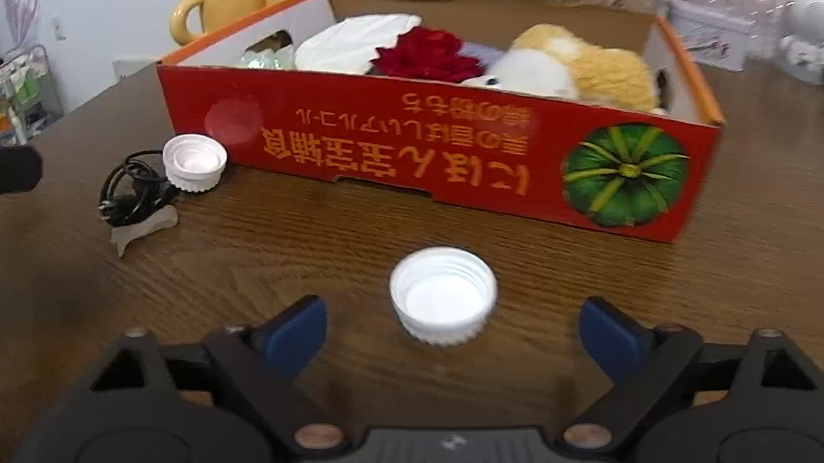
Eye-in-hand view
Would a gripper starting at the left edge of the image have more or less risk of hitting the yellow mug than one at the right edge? More
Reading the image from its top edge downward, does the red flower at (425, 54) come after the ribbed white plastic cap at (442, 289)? No
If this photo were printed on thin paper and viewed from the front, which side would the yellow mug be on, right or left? Left
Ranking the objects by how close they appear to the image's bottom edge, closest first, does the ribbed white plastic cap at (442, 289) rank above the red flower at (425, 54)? Yes
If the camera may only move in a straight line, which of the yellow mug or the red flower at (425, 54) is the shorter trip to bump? The red flower
